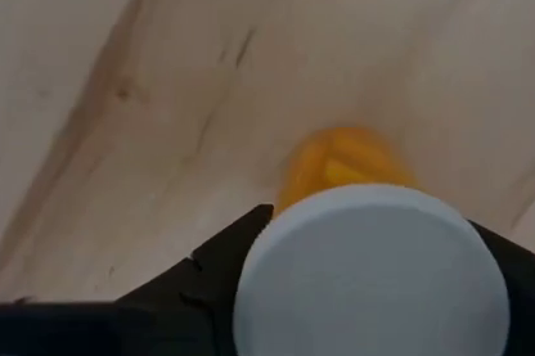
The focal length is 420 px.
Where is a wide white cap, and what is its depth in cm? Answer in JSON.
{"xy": [373, 302], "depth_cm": 5.7}
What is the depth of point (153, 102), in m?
0.103
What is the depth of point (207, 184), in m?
0.112
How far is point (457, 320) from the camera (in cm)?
6.1
